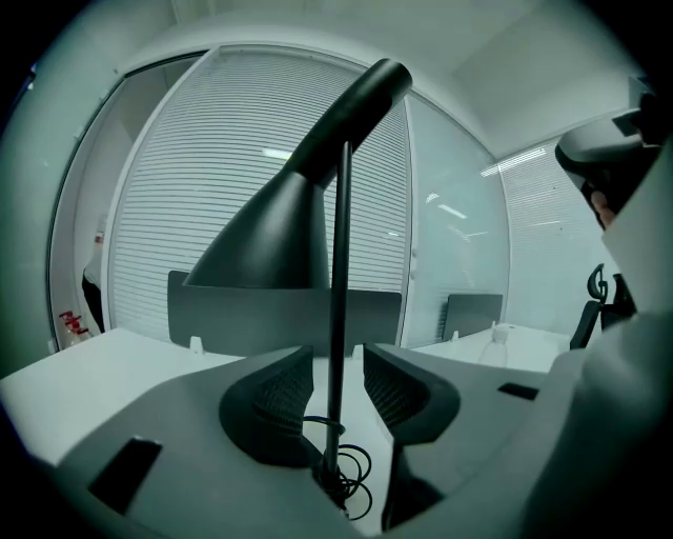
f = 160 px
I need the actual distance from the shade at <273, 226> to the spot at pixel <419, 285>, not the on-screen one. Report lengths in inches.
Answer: 26.7
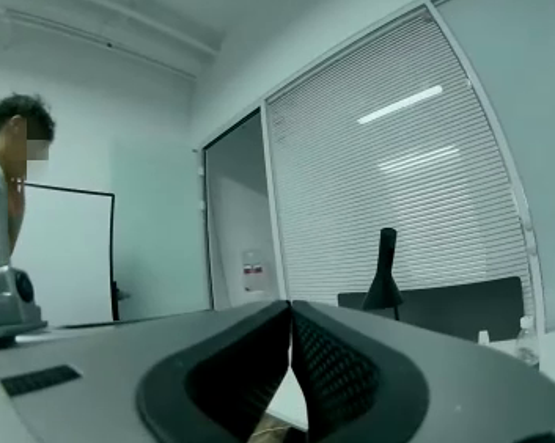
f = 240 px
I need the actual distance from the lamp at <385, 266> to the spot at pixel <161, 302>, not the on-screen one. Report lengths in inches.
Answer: 69.6
